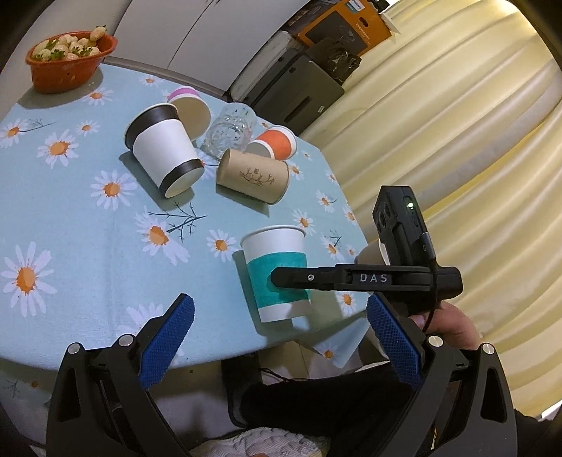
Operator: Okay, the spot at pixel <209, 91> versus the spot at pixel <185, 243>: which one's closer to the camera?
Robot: the spot at pixel <185, 243>
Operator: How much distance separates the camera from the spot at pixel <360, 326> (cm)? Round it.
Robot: 50 cm
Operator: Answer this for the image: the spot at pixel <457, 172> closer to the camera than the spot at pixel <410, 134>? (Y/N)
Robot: Y
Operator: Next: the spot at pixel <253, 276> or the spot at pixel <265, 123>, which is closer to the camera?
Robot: the spot at pixel <253, 276>
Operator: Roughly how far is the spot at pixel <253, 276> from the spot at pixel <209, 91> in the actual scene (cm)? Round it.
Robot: 161 cm
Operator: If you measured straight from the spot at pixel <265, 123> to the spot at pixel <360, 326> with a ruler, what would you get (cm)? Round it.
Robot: 58 cm
